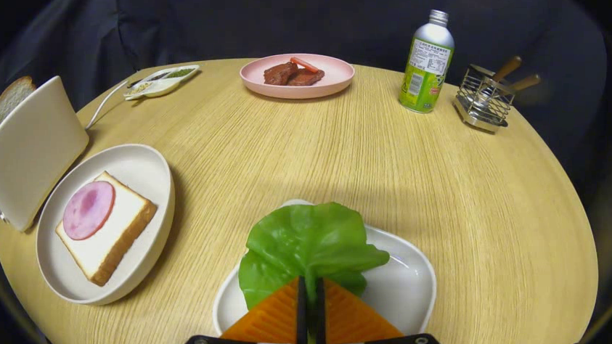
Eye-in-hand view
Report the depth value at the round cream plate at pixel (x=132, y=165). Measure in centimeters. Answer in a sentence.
Looking through the camera, the round cream plate at pixel (x=132, y=165) is about 22.6 centimeters away.
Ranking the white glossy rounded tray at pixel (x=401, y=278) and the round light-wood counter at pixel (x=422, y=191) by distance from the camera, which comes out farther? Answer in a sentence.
From the camera's viewpoint, the farther of the white glossy rounded tray at pixel (x=401, y=278) and the round light-wood counter at pixel (x=422, y=191) is the round light-wood counter.
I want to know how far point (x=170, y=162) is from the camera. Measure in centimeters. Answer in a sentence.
Along the camera's viewing axis, point (x=170, y=162) is 24.6 centimeters out.
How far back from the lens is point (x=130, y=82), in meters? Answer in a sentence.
In camera coordinates, point (x=130, y=82) has a depth of 0.505 meters.
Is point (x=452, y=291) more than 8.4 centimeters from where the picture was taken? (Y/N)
Y
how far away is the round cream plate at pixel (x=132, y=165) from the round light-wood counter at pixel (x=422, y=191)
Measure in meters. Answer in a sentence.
Measured point to point, the round light-wood counter at pixel (x=422, y=191) and the round cream plate at pixel (x=132, y=165) are 0.320 meters apart.
